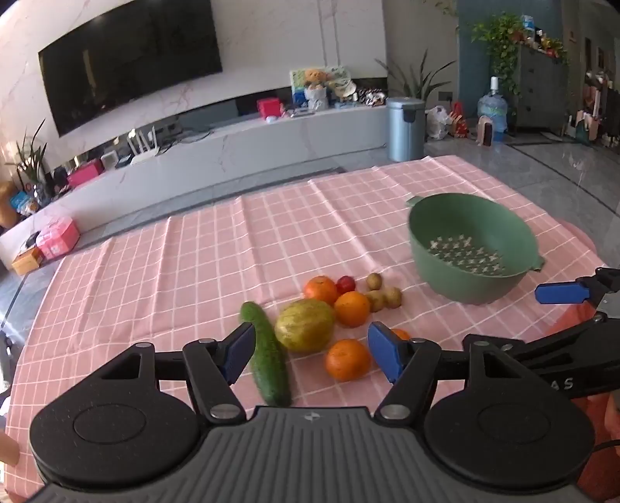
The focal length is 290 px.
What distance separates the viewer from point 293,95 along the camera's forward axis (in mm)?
1732

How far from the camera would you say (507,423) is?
46mm

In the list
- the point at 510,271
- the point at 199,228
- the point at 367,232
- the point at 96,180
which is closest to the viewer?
the point at 510,271

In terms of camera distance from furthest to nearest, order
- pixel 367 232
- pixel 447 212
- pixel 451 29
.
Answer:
pixel 451 29, pixel 367 232, pixel 447 212

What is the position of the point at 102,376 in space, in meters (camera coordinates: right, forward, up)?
(-0.061, 0.064, -0.034)

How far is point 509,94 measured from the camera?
1.857 meters

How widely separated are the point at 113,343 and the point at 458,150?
7.269 ft

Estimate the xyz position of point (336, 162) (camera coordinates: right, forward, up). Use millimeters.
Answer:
(166, 1773, 620)

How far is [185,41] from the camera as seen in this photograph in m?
1.233

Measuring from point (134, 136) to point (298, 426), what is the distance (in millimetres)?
2085

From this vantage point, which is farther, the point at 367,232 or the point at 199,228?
the point at 199,228

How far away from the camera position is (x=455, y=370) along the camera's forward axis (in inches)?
3.48

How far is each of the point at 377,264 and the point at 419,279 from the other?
68 millimetres

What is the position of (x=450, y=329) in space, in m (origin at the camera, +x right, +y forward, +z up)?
(0.177, 0.331, -0.089)

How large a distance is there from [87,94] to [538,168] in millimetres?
3121

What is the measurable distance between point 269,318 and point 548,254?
0.499m

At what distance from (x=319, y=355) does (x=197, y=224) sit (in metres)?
0.413

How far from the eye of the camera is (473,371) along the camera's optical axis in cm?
7.1

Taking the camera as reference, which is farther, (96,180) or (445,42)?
(445,42)

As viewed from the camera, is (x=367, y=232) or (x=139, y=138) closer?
(x=367, y=232)

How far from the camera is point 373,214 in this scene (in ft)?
1.775

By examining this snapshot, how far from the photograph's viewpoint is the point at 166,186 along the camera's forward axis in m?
1.618

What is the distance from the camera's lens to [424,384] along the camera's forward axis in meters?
0.070
